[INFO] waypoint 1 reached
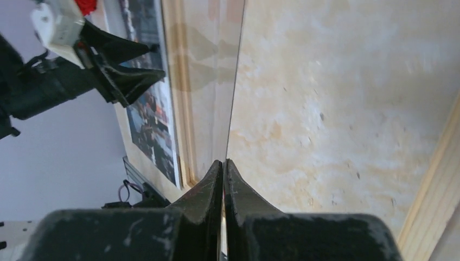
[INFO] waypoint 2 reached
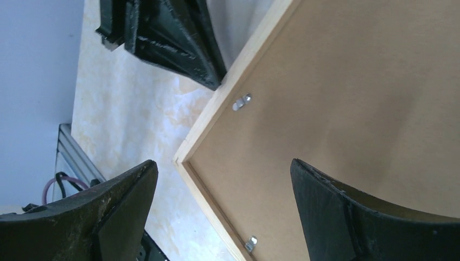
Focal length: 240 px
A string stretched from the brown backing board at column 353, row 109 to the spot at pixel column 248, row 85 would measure 92 mm.
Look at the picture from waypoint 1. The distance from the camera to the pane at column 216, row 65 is 300 mm.
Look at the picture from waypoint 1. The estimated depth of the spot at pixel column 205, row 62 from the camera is 315 mm.
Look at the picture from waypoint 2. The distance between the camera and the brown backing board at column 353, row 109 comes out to 174 mm.
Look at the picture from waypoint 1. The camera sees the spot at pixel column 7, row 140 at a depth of 658 mm.
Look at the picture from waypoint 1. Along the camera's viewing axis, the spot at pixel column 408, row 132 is 157 mm out.
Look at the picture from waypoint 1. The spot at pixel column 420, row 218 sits 166 mm from the camera.
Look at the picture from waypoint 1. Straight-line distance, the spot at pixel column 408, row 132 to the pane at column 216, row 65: 215 mm.
